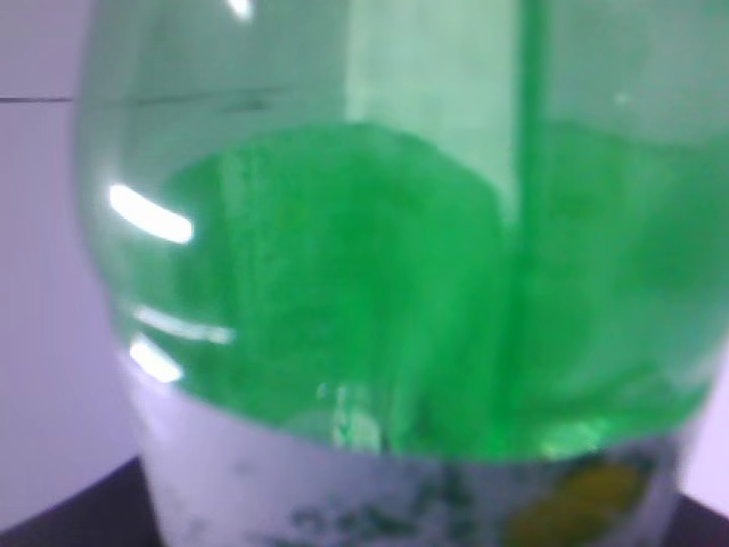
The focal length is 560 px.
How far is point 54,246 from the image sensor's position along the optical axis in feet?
1.186

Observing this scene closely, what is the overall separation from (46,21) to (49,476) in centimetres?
31.3

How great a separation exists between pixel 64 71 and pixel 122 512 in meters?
0.332

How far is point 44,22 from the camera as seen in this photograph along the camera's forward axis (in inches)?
12.57

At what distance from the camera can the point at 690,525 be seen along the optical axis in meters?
0.065

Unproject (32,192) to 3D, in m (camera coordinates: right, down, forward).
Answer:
(-0.207, -0.041, 0.348)

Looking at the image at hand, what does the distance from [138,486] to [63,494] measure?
0.418 metres

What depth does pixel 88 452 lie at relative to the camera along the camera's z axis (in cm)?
41.4

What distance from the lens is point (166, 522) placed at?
0.213 ft

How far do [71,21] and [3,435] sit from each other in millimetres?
281

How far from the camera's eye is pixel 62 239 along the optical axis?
36.1cm

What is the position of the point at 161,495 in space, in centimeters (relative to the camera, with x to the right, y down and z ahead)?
(-2.6, 3.0, 7.1)

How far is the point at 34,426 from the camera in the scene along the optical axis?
1.302 feet

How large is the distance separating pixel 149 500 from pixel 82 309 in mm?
351

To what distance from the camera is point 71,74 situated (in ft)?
1.087

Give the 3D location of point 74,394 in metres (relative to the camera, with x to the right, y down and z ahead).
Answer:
(-0.206, 0.096, 0.397)

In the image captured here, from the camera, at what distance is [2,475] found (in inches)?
15.65
